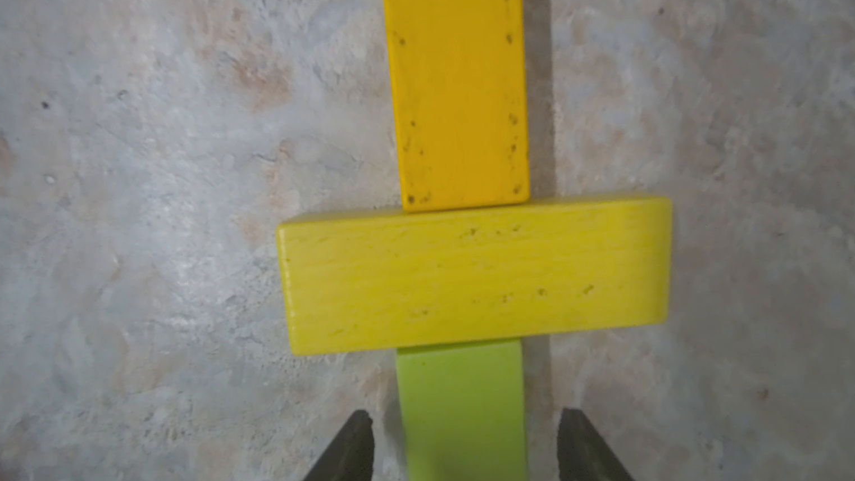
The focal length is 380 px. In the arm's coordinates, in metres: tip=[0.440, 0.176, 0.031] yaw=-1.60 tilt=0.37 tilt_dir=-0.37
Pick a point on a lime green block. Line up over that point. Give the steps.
Lime green block: at (464, 436)
Where the gripper would land: (467, 426)
Error right in the image ≈ -0.001 m
Error up in the image ≈ -0.003 m
Image right, in the arm's axes = (cos(yaw), sin(yaw)) = (cos(-1.60), sin(-1.60)) = (-0.029, -1.000)
Image up, in the arm's axes = (-sin(yaw), cos(yaw)) = (1.000, -0.029)
Move = error right × image right + error up × image up = -0.001 × (-0.029, -1.000) + (-0.003) × (1.000, -0.029) = (-0.003, 0.001) m
New position = tip + move = (0.440, 0.176) + (-0.003, 0.001) = (0.437, 0.177) m
Distance to move = √((-0.003)² + 0.001²) = 0.003 m
Already lined up (within 0.02 m)? 0.003 < 0.02, so yes
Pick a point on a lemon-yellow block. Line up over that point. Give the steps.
Lemon-yellow block: at (476, 273)
Where the gripper would land: (467, 426)
Error right in the image ≈ 0.001 m
Error up in the image ≈ 0.036 m
Image right, in the arm's axes = (cos(yaw), sin(yaw)) = (cos(-1.60), sin(-1.60)) = (-0.029, -1.000)
Image up, in the arm's axes = (-sin(yaw), cos(yaw)) = (1.000, -0.029)
Move = error right × image right + error up × image up = 0.001 × (-0.029, -1.000) + 0.036 × (1.000, -0.029) = (0.036, -0.002) m
New position = tip + move = (0.440, 0.176) + (0.036, -0.002) = (0.476, 0.174) m
Distance to move = √(0.036² + (-0.002)²) = 0.036 m
Already lined up (within 0.02 m)? 0.036 ≥ 0.02, so no
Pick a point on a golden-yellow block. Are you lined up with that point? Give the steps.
Golden-yellow block: at (454, 46)
Where the gripper would land: (467, 426)
Error right in the image ≈ -0.004 m
Error up in the image ≈ 0.085 m
Image right, in the arm's axes = (cos(yaw), sin(yaw)) = (cos(-1.60), sin(-1.60)) = (-0.029, -1.000)
Image up, in the arm's axes = (-sin(yaw), cos(yaw)) = (1.000, -0.029)
Move = error right × image right + error up × image up = -0.004 × (-0.029, -1.000) + 0.085 × (1.000, -0.029) = (0.085, 0.002) m
New position = tip + move = (0.440, 0.176) + (0.085, 0.002) = (0.525, 0.178) m
Distance to move = √(0.085² + 0.002²) = 0.085 m
Lined up (within 0.02 m)? 0.085 ≥ 0.02, so no
